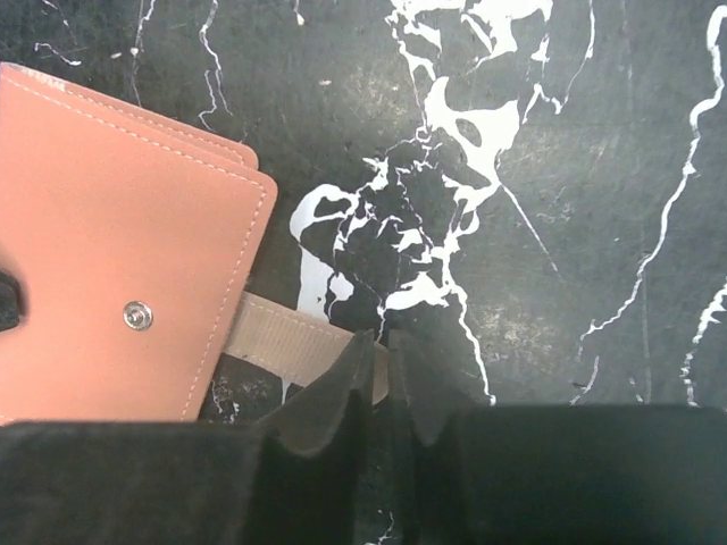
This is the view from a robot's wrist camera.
what is distance between the card holder at pixel (109,295) and the surface at (78,101) The surface at (78,101) lies at a distance from the card holder at pixel (109,295) of about 5.3 centimetres.
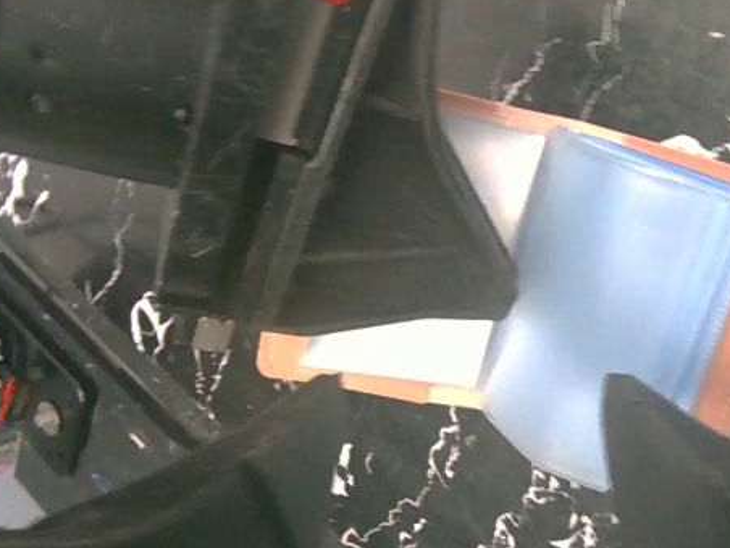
what is distance between the card holder at pixel (633,274) and the surface at (172,332) The surface at (172,332) lies at a distance from the card holder at pixel (633,274) of about 24.6 centimetres.
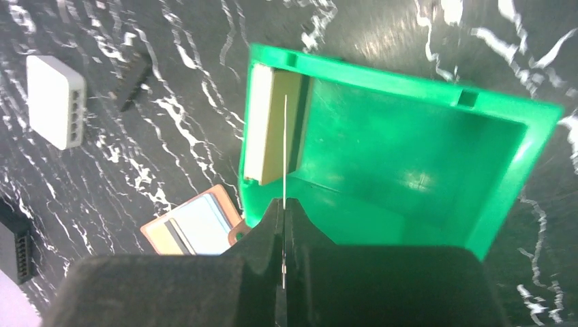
what is distance between the thin credit card at pixel (284,150) and the green bin at pixel (409,88) The green bin at pixel (409,88) lies at a distance from the thin credit card at pixel (284,150) of about 11.1 centimetres.
